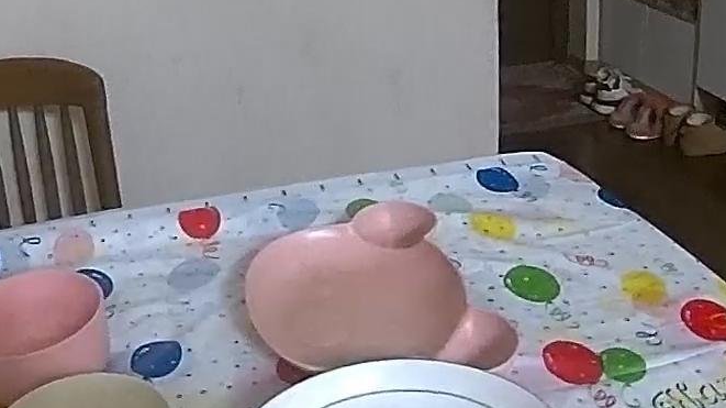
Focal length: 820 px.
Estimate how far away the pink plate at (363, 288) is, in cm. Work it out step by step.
Actual span ~ 16.4 cm
Edges: (245, 287), (462, 284)
Span in the image = sqrt((462 - 245)**2 + (287 - 284)**2) = 217 px
Depth = focal length * actual span / span in the image = 820 * 16.4 / 217 = 62.0 cm
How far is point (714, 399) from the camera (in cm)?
48.7
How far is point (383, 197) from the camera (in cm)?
77.8
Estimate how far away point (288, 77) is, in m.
1.470
